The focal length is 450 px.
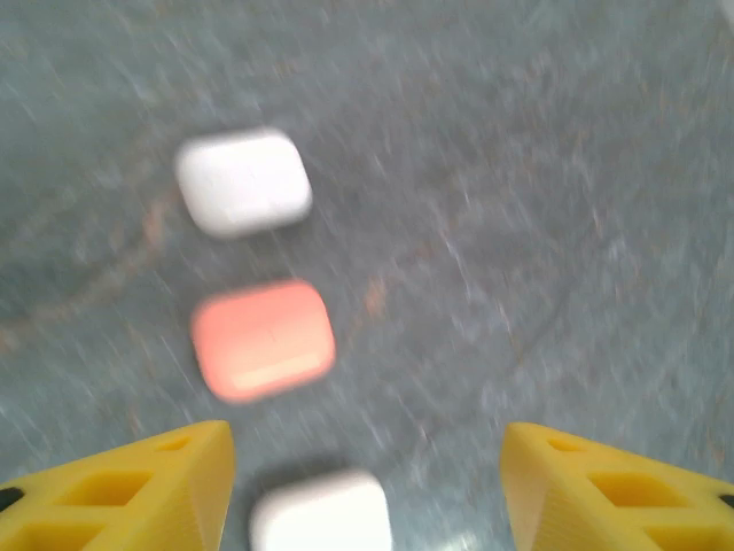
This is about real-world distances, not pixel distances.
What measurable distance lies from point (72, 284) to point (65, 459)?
0.069 metres

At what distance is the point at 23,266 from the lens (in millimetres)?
180

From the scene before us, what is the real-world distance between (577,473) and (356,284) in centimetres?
17.8

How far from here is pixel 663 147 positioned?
15.45 inches

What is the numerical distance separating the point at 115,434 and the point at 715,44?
2.128 ft

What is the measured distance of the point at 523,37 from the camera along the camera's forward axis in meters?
0.350

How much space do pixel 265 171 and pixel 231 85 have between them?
0.206ft

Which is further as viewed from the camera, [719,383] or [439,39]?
[719,383]

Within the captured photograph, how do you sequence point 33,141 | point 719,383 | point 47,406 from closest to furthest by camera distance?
point 47,406 → point 33,141 → point 719,383

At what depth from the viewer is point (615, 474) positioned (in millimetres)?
66

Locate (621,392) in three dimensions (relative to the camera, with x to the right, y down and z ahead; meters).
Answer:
(0.172, 0.077, 0.297)

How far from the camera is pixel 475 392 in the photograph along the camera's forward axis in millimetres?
252

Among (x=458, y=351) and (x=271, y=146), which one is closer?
(x=271, y=146)

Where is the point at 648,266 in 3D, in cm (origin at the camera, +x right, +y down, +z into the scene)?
(22.0, -0.7, 34.2)

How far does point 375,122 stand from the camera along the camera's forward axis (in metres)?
0.270

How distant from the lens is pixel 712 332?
1.164ft

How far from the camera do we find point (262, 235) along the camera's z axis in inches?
8.83

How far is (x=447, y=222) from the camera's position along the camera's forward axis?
0.274 m

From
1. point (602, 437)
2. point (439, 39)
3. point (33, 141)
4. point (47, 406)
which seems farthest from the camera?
point (439, 39)

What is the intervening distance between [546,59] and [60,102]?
1.100 feet

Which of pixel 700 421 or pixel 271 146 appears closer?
pixel 271 146

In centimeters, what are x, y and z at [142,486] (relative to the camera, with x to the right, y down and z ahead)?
(-3.4, 3.2, 6.9)

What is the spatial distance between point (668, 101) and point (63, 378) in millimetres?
509
